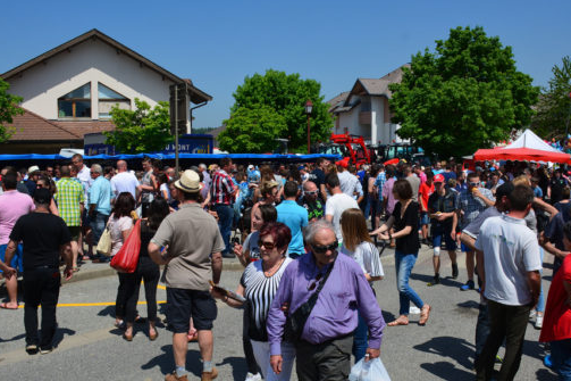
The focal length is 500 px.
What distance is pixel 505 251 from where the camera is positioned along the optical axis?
4318mm

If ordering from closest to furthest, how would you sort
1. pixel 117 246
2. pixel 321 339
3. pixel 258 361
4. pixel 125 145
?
pixel 321 339 < pixel 258 361 < pixel 117 246 < pixel 125 145

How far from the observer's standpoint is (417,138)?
35519 millimetres

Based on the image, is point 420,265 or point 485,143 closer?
point 420,265

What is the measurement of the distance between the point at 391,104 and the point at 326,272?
38555 millimetres

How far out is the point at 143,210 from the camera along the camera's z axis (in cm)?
644

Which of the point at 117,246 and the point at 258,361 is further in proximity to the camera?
the point at 117,246

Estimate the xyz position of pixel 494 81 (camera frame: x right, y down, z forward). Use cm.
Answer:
(1506, -787, 3644)

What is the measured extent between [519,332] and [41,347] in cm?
486

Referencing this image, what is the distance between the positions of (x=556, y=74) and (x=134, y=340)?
48.3 metres

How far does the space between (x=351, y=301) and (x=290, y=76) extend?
5265 centimetres

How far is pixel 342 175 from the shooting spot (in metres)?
11.2

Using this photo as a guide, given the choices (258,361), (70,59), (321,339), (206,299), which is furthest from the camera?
(70,59)

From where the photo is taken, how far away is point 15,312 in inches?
274

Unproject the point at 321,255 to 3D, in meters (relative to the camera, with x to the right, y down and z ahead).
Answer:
(0.24, 0.42, 3.31)

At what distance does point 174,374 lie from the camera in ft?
15.8

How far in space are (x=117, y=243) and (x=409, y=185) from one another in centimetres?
373

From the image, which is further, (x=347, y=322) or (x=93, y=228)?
(x=93, y=228)

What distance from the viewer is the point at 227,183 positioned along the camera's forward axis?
32.8ft

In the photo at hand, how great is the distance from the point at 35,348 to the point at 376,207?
1000 centimetres

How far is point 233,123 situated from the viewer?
41970 millimetres

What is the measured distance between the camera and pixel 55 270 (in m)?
5.47

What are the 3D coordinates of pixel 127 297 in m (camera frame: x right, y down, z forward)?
(-1.87, 1.27, 5.95)
